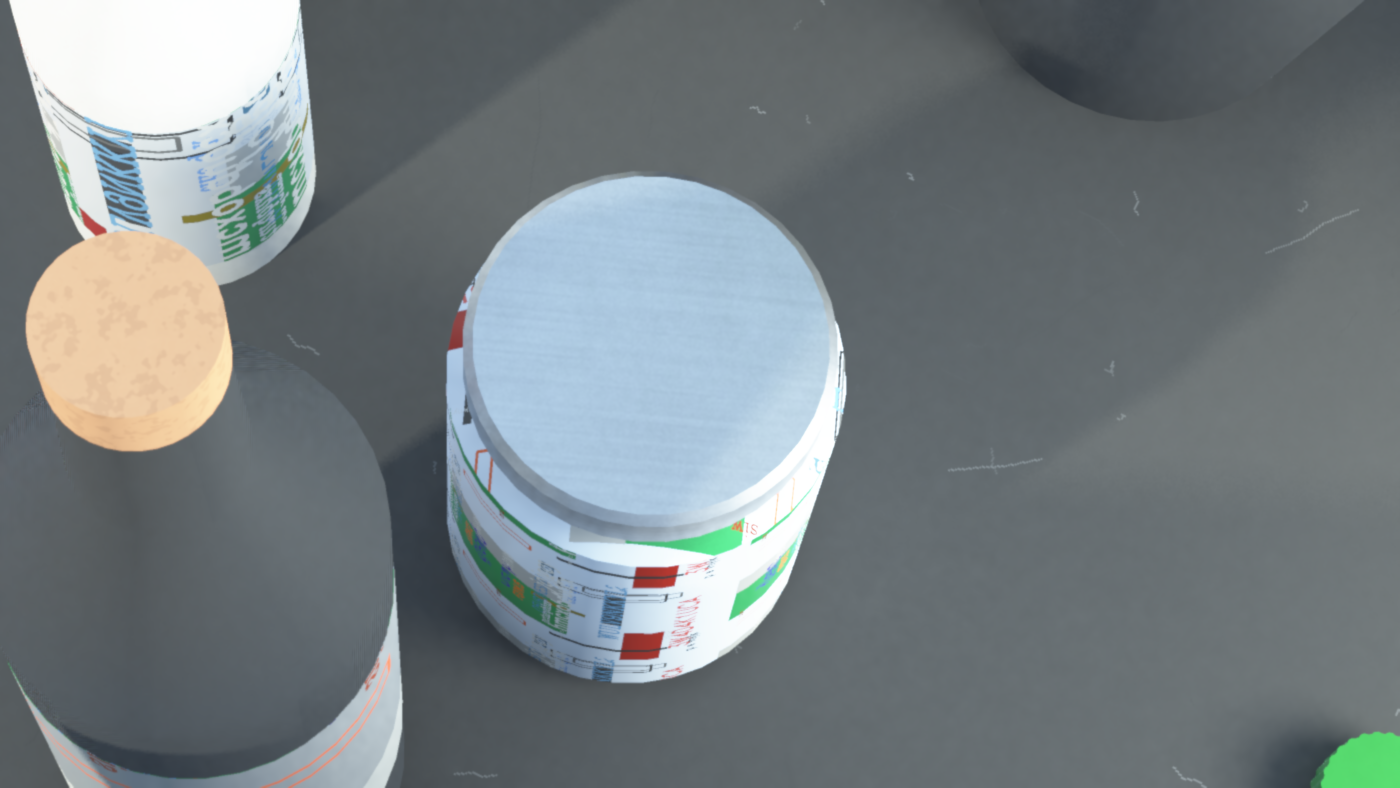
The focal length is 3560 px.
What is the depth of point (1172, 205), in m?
0.882
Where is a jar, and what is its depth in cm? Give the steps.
Position in the image: (638, 424)
Edge pixels: (447, 427), (839, 427)
Apparent span = 839 − 447 = 392 px
Real span ≈ 8.2 cm
Depth = focal length × real span ÷ apparent span = 3560 × 8.2 ÷ 392 = 74.5 cm
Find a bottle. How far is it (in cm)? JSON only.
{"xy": [191, 544], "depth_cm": 59.7}
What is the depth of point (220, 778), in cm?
67.2
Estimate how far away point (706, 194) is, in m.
0.738
